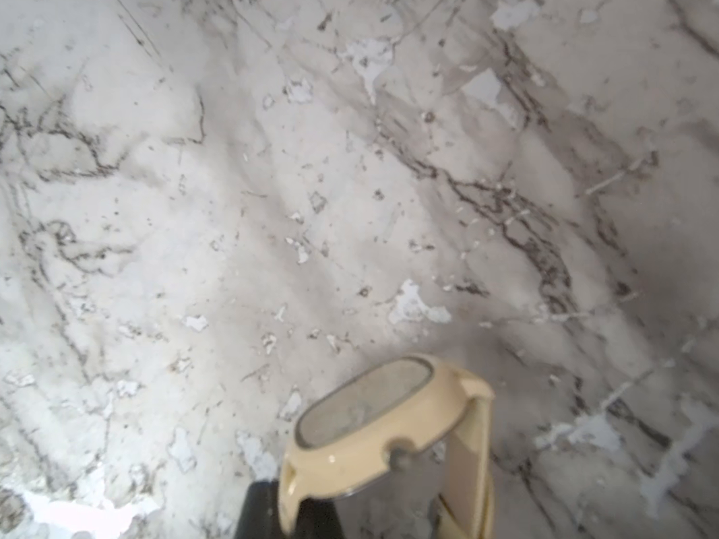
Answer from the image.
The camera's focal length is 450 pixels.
point (127, 160) depth value (centimetres):
12
depth at point (228, 241) (centimetres):
12
range to point (42, 485) (centimetres):
11
3D dist point (521, 488) to point (42, 485) (centimetres):
12
point (521, 488) depth value (centimetres):
12
